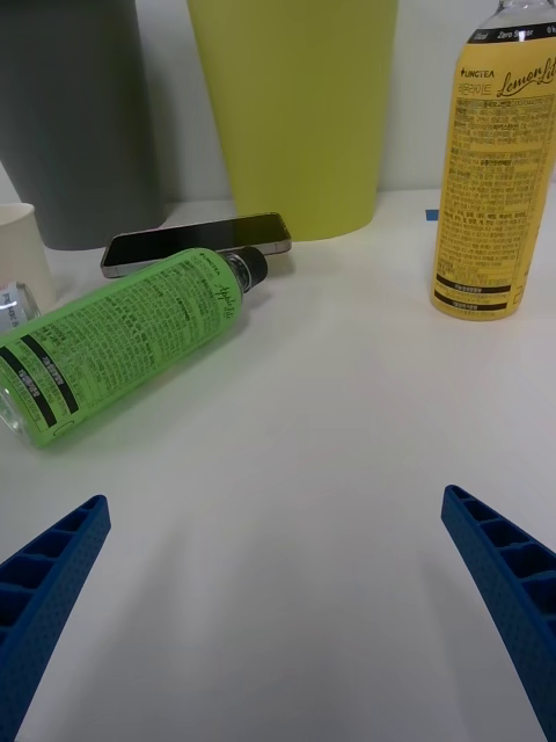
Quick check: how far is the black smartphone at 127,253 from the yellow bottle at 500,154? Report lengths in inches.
11.4in
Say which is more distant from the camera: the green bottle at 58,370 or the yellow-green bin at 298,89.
the yellow-green bin
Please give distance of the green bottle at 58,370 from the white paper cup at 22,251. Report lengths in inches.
6.8in
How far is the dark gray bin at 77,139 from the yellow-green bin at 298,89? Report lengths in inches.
9.1in
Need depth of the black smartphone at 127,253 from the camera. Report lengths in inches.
15.4in
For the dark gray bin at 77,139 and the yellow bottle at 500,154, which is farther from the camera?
the dark gray bin
